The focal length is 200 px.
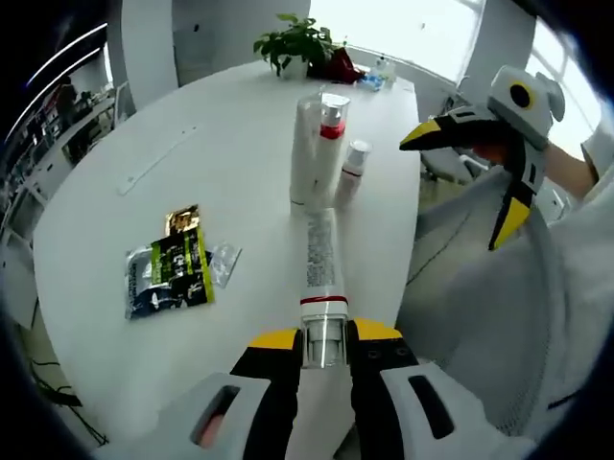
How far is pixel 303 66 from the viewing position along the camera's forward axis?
2.385ft

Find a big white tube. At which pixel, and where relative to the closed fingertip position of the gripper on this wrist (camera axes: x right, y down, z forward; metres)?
(307, 153), offset (-0.002, -0.135, 0.092)

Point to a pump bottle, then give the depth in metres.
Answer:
(331, 144), 0.245 metres

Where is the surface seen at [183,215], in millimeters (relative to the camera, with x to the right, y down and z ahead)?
(-215, -25, 295)

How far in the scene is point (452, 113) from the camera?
14.9cm

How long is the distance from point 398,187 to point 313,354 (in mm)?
373

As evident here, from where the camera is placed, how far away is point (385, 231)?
319 mm

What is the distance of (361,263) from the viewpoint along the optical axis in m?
0.283

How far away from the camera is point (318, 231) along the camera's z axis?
147 millimetres

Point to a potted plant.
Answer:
(292, 43)

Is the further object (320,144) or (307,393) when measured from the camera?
(320,144)

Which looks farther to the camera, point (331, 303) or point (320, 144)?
point (320, 144)

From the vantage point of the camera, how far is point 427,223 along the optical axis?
12.84 inches

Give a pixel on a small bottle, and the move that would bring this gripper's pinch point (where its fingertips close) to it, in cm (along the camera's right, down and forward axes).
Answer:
(352, 164), offset (5.6, -13.6, 12.6)

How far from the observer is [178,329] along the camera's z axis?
20.0 centimetres

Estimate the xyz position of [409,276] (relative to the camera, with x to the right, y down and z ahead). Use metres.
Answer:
(0.157, 0.075, 0.295)

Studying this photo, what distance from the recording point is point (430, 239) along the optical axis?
0.309 metres

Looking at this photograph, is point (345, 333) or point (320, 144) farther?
point (320, 144)

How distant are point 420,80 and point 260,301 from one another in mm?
2436

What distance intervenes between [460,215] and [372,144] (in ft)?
0.965

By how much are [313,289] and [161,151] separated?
0.532m
